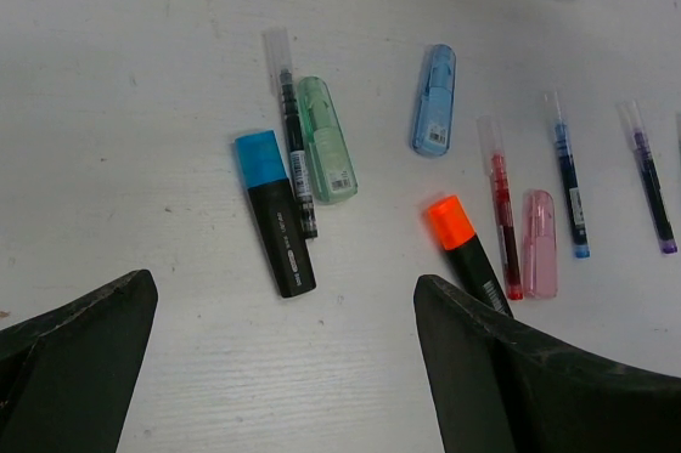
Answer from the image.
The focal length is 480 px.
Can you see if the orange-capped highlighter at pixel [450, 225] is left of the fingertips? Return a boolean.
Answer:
false
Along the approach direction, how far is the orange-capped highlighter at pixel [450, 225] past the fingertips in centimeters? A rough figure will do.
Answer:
about 13cm
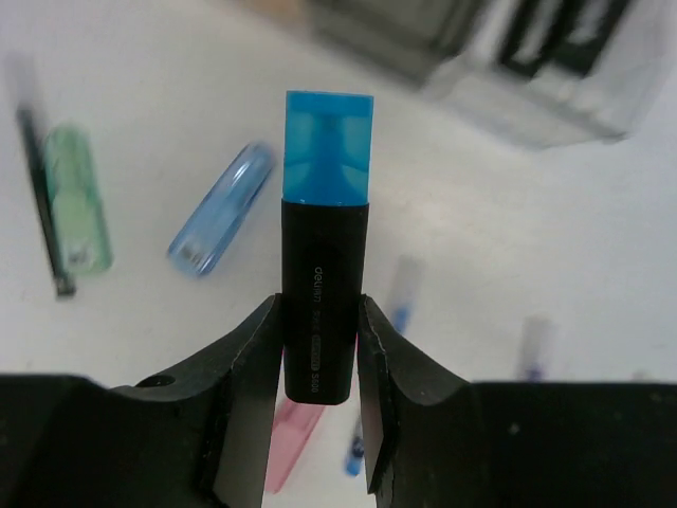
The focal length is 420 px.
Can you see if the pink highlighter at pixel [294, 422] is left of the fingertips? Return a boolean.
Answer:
true
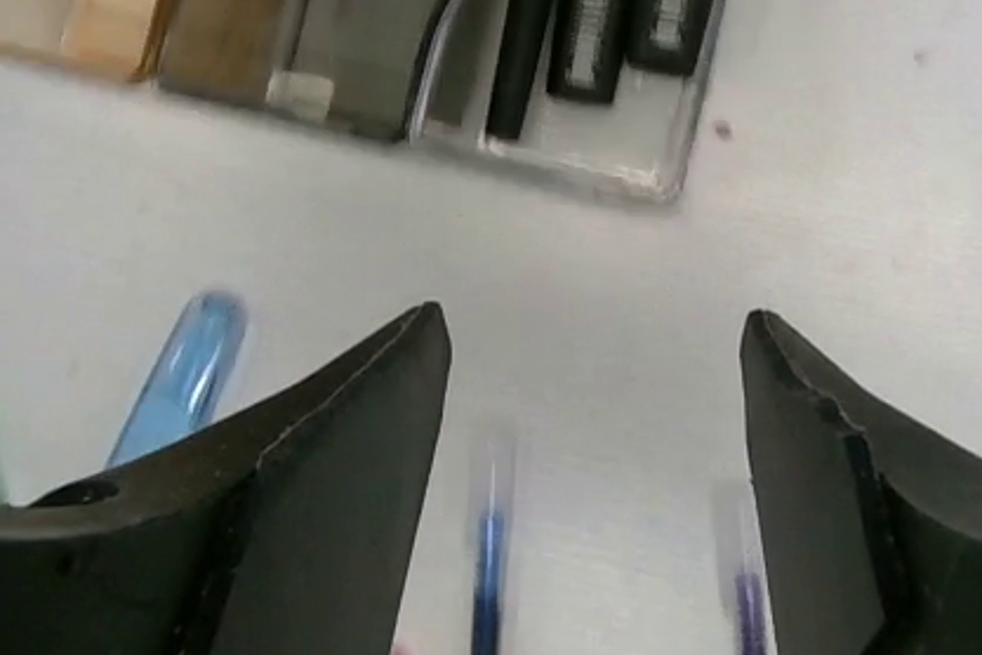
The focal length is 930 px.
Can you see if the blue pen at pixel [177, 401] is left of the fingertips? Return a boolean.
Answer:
true
